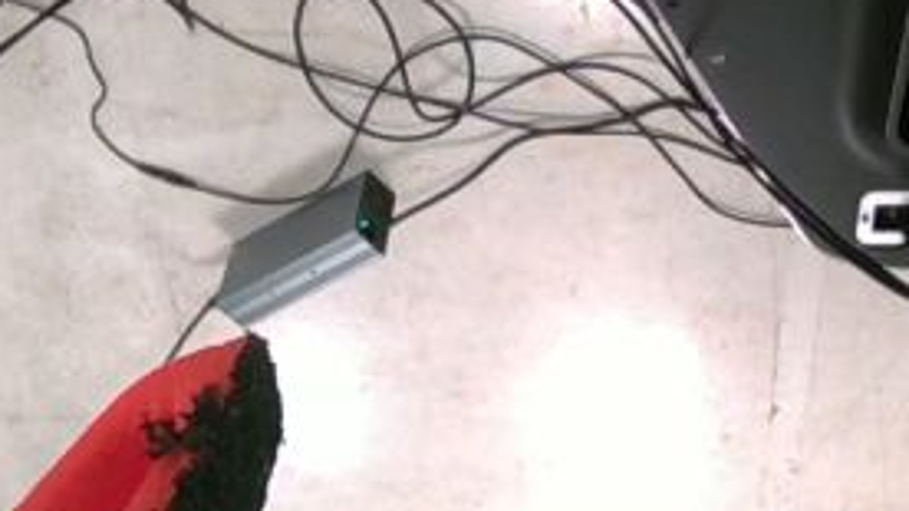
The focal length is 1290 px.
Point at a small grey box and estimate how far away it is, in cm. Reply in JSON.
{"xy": [307, 255], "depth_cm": 138.9}
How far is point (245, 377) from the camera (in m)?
0.090
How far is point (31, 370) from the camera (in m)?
1.634
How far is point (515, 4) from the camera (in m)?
1.312
